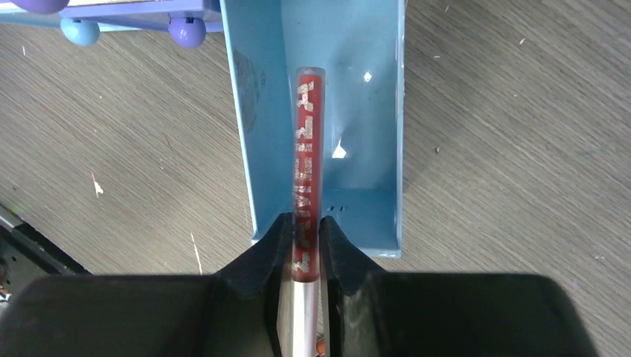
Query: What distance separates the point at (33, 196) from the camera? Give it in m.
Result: Roughly 0.309m.
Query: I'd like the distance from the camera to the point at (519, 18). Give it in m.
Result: Roughly 0.167m.
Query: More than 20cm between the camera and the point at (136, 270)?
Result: Yes.
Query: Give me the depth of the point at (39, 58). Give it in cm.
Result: Roughly 25.3cm.
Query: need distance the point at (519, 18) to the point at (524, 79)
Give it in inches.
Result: Roughly 1.3in.
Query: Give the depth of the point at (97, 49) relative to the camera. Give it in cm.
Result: Roughly 23.7cm.
